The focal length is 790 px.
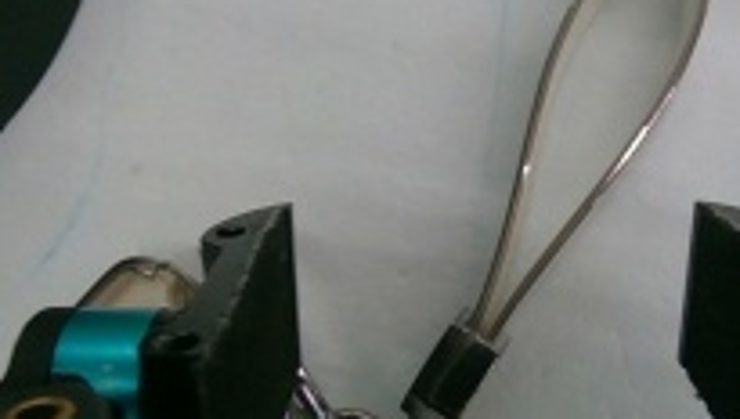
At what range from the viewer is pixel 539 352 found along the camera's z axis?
0.128m

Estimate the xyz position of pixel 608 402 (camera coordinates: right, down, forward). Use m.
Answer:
(0.039, 0.031, 0.125)

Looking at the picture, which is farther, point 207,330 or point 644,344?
point 644,344

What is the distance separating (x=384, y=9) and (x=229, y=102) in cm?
3.3

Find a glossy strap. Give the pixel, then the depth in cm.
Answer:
(586,106), 13.6 cm

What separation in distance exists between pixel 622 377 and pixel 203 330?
3.14 inches

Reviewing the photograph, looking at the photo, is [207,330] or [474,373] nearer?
[207,330]

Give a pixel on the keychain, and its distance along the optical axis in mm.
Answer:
(496, 290), 127 mm

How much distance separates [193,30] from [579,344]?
91 mm

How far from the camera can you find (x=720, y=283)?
88 millimetres

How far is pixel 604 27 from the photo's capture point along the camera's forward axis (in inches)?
5.48

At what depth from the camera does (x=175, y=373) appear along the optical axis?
0.067 metres

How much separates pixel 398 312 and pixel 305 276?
1.8 cm

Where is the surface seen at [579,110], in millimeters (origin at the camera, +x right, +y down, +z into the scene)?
(37, -17, 136)

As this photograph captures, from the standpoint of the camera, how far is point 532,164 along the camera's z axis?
0.393ft

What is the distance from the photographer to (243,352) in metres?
0.079

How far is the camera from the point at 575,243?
0.431 feet

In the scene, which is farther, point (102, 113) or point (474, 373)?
point (102, 113)

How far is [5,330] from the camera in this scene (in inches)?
5.60
